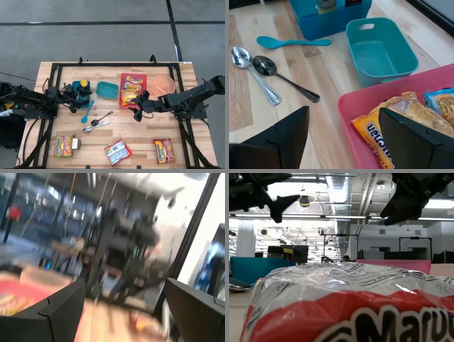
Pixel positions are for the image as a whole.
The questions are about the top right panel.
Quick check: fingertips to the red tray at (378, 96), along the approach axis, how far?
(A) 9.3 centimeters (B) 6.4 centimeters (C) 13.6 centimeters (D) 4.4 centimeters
(C) 13.6 centimeters
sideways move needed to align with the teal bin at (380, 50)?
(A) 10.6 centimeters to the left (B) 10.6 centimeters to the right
(B) 10.6 centimeters to the right
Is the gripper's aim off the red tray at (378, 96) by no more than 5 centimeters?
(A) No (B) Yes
(A) No
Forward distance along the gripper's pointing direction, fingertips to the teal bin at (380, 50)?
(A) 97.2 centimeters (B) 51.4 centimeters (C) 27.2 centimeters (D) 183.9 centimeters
(C) 27.2 centimeters
